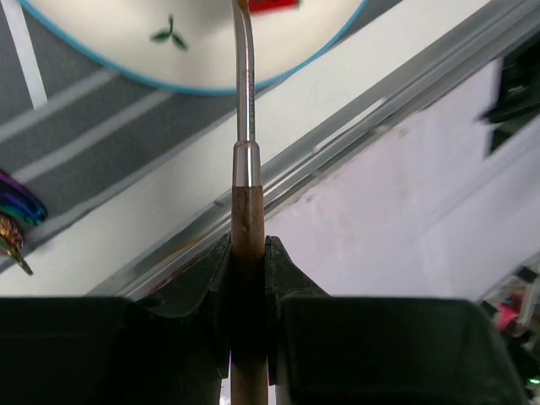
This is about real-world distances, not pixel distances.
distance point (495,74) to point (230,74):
0.267 m
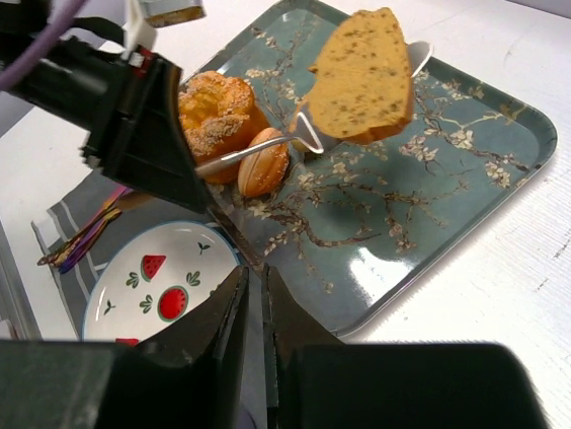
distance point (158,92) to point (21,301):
0.415 m
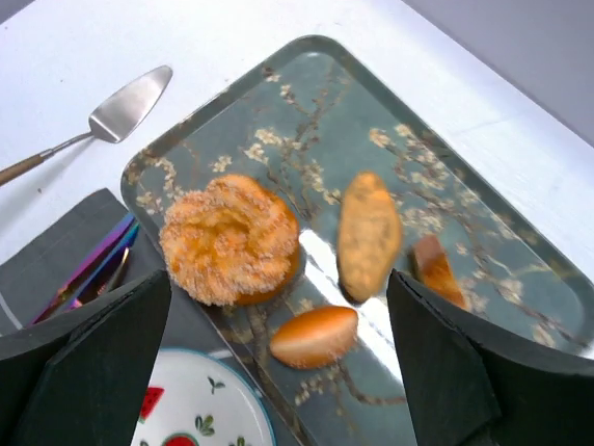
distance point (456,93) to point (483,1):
0.093 m
